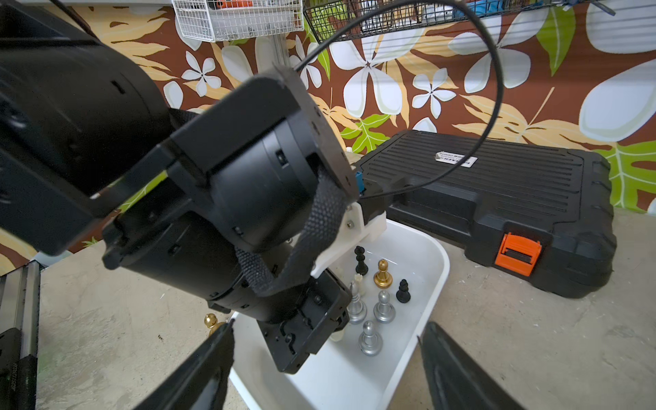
How far does pixel 192,225 sit from pixel 418,80, in millimetres? Reply in plain English.
A straight line from pixel 418,80 to pixel 192,225 would be 574 millimetres long.
I need to know: is pixel 236,119 nearer the camera than pixel 361,234 is? Yes or no?
Yes.
Check whether pixel 159,368 lies at a greater depth than pixel 192,225. Yes or no?
Yes.
At what distance from the camera does pixel 418,80 appear, in millimetres? Reply in plain English.
The distance from the camera to pixel 418,80 is 533 millimetres.
Can you see whether pixel 296,125 or pixel 526,275 is farther from the camera? Reply in plain English.
Of pixel 296,125 and pixel 526,275, the more remote from the camera is pixel 526,275.
